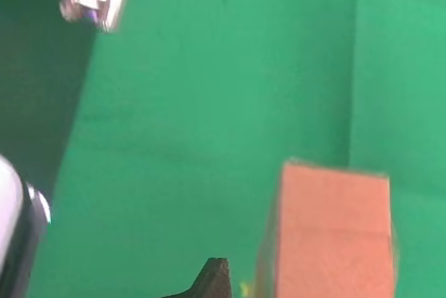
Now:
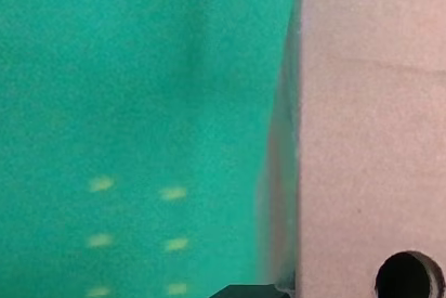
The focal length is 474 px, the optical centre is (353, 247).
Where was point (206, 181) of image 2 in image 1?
hidden
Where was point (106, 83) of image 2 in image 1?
[264, 167]
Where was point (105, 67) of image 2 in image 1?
[263, 150]
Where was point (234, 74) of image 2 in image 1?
[397, 150]
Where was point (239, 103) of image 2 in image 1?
[403, 182]
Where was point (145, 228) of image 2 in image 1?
out of view
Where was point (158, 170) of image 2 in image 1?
hidden
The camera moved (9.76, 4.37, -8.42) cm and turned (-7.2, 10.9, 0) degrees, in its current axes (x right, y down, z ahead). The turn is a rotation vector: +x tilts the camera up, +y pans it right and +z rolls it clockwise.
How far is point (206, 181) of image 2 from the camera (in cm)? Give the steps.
Same point in image 1: hidden, so can't triangulate
Depth by eye ≈ 54.8 cm
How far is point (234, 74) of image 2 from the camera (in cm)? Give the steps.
Same point in image 1: (397, 150)
Lens distortion: small
Without the rotation = (397, 150) rotated by (7.2, -10.9, 0) degrees = (306, 86)
Shift in x = 306 - 234 = 72 px
Pixels from centre = 306 - 353 = -47 px
Depth = (focal length * move right - pixels from centre * move ahead) / shift = (474 * 9.76 - (-47) * (-8.42)) / 72 = (4626.24 - 395.74) / 72 = 4230.5 / 72 = 58.8 cm
